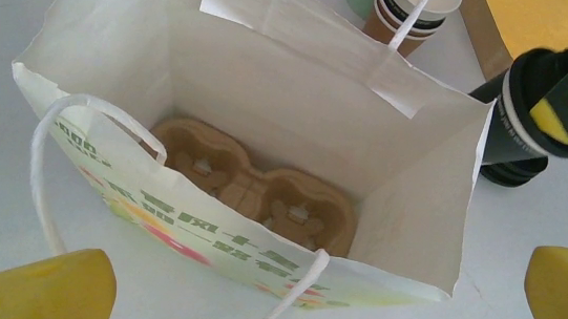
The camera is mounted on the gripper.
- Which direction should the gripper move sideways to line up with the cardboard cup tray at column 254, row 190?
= left
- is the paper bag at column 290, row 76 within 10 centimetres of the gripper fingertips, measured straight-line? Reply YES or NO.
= NO
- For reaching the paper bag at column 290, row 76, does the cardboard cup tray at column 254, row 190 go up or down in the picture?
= up
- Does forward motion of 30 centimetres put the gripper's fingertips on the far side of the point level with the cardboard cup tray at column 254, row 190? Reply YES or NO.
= YES
